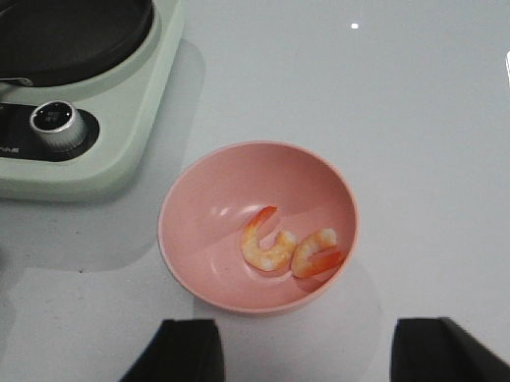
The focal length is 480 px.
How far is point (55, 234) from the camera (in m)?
0.39
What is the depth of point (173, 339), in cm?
9.6
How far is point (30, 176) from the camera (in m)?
0.34
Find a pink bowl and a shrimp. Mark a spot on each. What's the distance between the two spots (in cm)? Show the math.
Pink bowl: pixel (245, 177), depth: about 37.3 cm
Shrimp: pixel (304, 265), depth: about 35.6 cm
Offset in the image plane: about 8.1 cm
Depth offset = 37.3 - 35.6 = 1.7 cm
Distance = sqrt(offset in the image plane^2 + depth offset^2) = sqrt(8.1^2 + 1.7^2) = 8.3 cm
